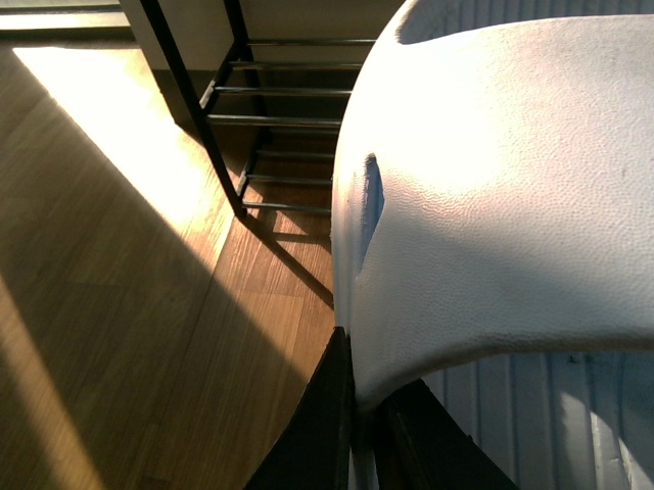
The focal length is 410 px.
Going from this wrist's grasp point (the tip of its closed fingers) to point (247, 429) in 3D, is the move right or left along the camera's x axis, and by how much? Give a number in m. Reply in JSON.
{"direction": "left", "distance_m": 0.107}

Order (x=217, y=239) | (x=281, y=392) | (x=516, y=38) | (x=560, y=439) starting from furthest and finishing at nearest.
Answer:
(x=217, y=239)
(x=281, y=392)
(x=560, y=439)
(x=516, y=38)

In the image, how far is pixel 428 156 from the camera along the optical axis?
0.08 metres

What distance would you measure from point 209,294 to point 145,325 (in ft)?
0.33

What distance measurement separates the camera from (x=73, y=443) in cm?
51.5

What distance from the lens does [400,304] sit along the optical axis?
7.0 centimetres

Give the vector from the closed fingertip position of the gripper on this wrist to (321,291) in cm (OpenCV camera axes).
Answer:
(-1.6, 3.9, 50.3)

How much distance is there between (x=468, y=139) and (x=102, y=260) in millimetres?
709

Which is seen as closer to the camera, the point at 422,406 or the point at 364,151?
the point at 422,406

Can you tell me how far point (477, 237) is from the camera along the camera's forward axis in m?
0.07

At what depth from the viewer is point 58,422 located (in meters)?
0.53

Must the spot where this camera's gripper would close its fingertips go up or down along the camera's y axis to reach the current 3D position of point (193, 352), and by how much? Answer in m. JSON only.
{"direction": "down", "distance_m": 0.122}

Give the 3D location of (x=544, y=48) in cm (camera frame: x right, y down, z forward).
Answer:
(4.3, -4.0, 8.0)

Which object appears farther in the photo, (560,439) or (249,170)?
(249,170)

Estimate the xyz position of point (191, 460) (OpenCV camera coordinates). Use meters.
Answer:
(-0.165, 0.258, 0.492)

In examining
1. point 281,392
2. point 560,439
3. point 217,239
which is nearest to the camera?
point 560,439

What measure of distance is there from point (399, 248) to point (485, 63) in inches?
1.73

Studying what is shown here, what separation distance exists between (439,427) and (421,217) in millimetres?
35

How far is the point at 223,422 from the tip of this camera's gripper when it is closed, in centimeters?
47.8

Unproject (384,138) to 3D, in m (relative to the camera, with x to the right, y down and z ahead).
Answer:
(0.013, -0.025, 0.091)

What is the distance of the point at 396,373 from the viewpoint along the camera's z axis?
0.225 ft

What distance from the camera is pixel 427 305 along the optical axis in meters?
0.07

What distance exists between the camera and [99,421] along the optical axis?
0.53 metres

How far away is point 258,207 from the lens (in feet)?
2.24

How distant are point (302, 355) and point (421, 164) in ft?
1.65

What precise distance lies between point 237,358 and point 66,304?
0.29 metres

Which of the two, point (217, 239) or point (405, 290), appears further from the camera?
point (217, 239)
